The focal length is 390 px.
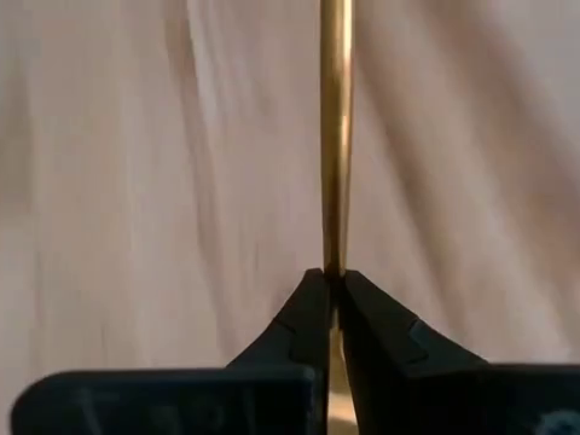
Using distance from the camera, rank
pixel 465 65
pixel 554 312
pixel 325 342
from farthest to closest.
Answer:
pixel 465 65, pixel 554 312, pixel 325 342

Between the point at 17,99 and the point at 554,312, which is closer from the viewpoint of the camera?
the point at 554,312

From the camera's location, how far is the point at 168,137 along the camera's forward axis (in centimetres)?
20.0

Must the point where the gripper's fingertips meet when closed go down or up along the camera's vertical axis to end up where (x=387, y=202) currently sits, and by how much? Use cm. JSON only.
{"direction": "up", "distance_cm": 2.6}

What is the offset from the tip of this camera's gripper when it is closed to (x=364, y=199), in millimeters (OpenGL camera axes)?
(21, 27, -73)

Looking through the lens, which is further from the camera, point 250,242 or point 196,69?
point 196,69

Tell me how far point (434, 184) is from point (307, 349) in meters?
0.141

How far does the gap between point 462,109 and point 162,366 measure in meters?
0.185

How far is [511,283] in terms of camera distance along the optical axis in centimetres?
16.5

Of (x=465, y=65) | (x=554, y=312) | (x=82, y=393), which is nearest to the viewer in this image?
(x=82, y=393)

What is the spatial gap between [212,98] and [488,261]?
156mm

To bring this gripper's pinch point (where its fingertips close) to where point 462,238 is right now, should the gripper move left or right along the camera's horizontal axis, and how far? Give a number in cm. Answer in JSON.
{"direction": "right", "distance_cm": 6.3}

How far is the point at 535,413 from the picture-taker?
3.5cm

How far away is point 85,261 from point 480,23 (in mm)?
237

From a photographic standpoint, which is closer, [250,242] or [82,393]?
[82,393]

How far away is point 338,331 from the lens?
0.092 m

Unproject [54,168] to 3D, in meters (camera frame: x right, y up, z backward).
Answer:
(-0.117, 0.024, -0.198)

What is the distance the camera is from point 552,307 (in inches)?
6.34

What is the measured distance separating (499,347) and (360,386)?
0.353 ft

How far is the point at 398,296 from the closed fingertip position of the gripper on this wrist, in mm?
69

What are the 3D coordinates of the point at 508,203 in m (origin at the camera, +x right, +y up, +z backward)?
(0.100, 0.006, -0.177)

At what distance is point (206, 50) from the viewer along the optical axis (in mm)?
217

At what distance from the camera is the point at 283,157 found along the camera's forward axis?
192 millimetres

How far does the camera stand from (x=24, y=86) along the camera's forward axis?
0.216 m

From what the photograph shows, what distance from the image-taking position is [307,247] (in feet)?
0.580

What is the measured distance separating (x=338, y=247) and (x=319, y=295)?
0.014 meters

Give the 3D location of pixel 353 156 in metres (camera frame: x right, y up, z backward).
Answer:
(0.031, 0.030, -0.190)
